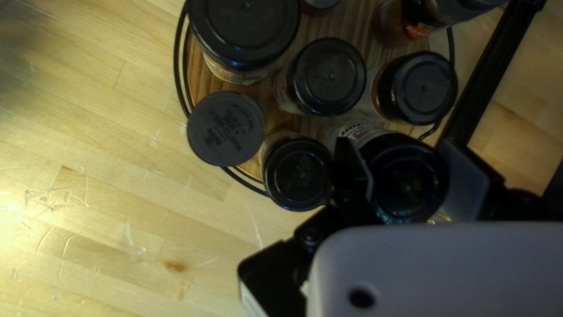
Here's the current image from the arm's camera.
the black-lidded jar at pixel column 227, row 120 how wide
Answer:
4.0 centimeters.
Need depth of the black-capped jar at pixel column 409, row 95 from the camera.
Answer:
18.0 centimeters.
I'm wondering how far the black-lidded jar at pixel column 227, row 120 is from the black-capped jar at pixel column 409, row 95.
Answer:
10.6 centimeters.
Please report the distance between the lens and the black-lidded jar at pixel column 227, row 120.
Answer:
16.3 centimeters.
